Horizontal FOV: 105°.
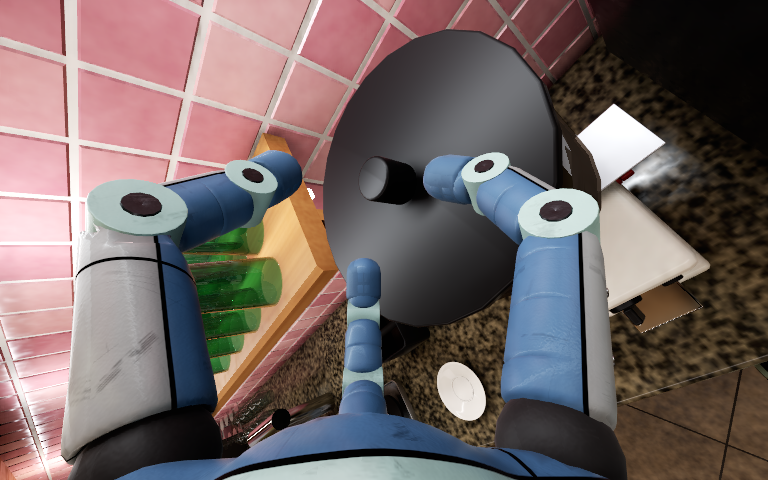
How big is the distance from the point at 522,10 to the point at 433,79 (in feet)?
1.48

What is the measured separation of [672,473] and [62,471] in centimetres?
269.8

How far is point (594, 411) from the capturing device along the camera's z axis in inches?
1.83

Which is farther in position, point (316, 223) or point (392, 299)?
point (316, 223)

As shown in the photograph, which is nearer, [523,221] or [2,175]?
[523,221]

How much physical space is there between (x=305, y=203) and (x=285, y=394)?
1.49 meters

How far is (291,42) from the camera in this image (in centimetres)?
37.1

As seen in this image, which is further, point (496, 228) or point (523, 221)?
point (496, 228)

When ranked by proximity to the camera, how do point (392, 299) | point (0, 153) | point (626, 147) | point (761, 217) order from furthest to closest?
1. point (761, 217)
2. point (0, 153)
3. point (626, 147)
4. point (392, 299)

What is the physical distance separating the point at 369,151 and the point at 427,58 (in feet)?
0.23

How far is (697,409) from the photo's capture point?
117.1 centimetres

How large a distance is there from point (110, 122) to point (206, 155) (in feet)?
0.36

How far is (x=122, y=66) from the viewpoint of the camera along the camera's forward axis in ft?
1.04

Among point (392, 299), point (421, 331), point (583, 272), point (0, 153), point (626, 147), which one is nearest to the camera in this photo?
point (583, 272)

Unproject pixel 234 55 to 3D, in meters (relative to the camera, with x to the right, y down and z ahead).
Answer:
(-0.180, -0.222, 0.356)

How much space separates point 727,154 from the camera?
0.48 metres

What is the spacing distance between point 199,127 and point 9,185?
226mm

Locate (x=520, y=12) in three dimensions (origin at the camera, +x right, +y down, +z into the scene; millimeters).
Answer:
(223, -372, 485)

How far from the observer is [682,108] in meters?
0.52

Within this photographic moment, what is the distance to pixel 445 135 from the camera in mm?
177

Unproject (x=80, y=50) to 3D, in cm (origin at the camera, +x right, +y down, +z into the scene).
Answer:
(-30.2, -18.9, 29.5)

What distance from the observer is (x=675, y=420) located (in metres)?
1.22

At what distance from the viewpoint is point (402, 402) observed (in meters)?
0.97
